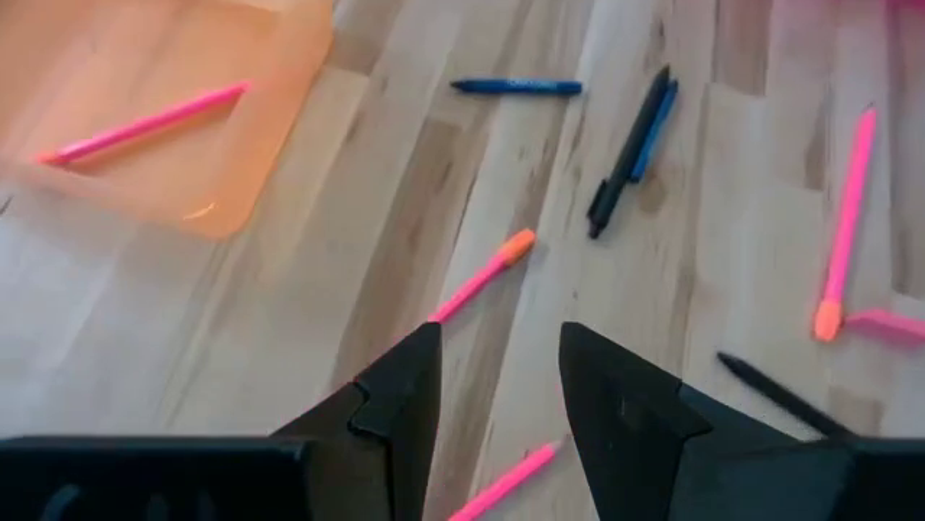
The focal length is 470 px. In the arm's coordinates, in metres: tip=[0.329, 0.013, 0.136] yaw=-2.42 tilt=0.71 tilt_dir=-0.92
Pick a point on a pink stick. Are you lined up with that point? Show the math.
Pink stick: at (535, 462)
Spot straight below the gripper: (469, 402)
Gap right in the picture ≈ 0.035 m
Gap up in the picture ≈ -0.030 m
Picture right, in the arm's axes = (cos(yaw), sin(yaw)) = (cos(-2.42), sin(-2.42)) = (-0.751, -0.661)
Picture up, in the arm's axes = (-sin(yaw), cos(yaw)) = (0.661, -0.751)
Move = gap right × picture right + gap up × picture up = 0.035 × (-0.751, -0.661) + (-0.030) × (0.661, -0.751) = (-0.046, -0.001) m
Target = tip + move = (0.329, 0.013) + (-0.046, -0.001) = (0.283, 0.012) m
Length of the move = √((-0.046)² + (-0.001)²) = 0.046 m
Lined up (within 0.02 m)? 0.046 ≥ 0.02, so no
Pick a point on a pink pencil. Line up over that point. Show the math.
Pink pencil: at (213, 99)
Spot straight below the gripper: (469, 402)
Gap right in the picture ≈ -0.161 m
Gap up in the picture ≈ 0.182 m
Picture right, in the arm's axes = (cos(yaw), sin(yaw)) = (cos(-2.42), sin(-2.42)) = (-0.751, -0.661)
Picture up, in the arm's axes = (-sin(yaw), cos(yaw)) = (0.661, -0.751)
Move = gap right × picture right + gap up × picture up = -0.161 × (-0.751, -0.661) + 0.182 × (0.661, -0.751) = (0.241, -0.030) m
Target = tip + move = (0.329, 0.013) + (0.241, -0.030) = (0.570, -0.017) m
Length of the move = √(0.241² + (-0.030)²) = 0.243 m
Lined up before moving (within 0.02 m)? 0.243 ≥ 0.02, so no
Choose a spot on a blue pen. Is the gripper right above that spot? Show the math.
Blue pen: at (662, 113)
Spot straight below the gripper: (469, 402)
Gap right in the picture ≈ 0.131 m
Gap up in the picture ≈ 0.186 m
Picture right, in the arm's axes = (cos(yaw), sin(yaw)) = (cos(-2.42), sin(-2.42)) = (-0.751, -0.661)
Picture up, in the arm's axes = (-sin(yaw), cos(yaw)) = (0.661, -0.751)
Move = gap right × picture right + gap up × picture up = 0.131 × (-0.751, -0.661) + 0.186 × (0.661, -0.751) = (0.025, -0.226) m
Target = tip + move = (0.329, 0.013) + (0.025, -0.226) = (0.354, -0.213) m
Length of the move = √(0.025² + (-0.226)²) = 0.227 m
Lined up (within 0.02 m)? 0.227 ≥ 0.02, so no
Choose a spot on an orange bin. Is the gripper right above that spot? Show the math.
Orange bin: at (107, 60)
Spot straight below the gripper: (469, 402)
Gap right in the picture ≈ -0.239 m
Gap up in the picture ≈ 0.217 m
Picture right, in the arm's axes = (cos(yaw), sin(yaw)) = (cos(-2.42), sin(-2.42)) = (-0.751, -0.661)
Picture up, in the arm's axes = (-sin(yaw), cos(yaw)) = (0.661, -0.751)
Move = gap right × picture right + gap up × picture up = -0.239 × (-0.751, -0.661) + 0.217 × (0.661, -0.751) = (0.323, -0.005) m
Target = tip + move = (0.329, 0.013) + (0.323, -0.005) = (0.652, 0.008) m
Length of the move = √(0.323² + (-0.005)²) = 0.323 m
Lined up (within 0.02 m)? 0.323 ≥ 0.02, so no
